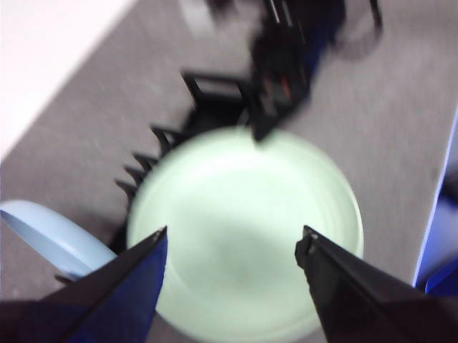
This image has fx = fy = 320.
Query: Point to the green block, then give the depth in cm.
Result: green block not found
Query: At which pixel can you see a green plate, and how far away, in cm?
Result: column 243, row 231, 32.6 centimetres
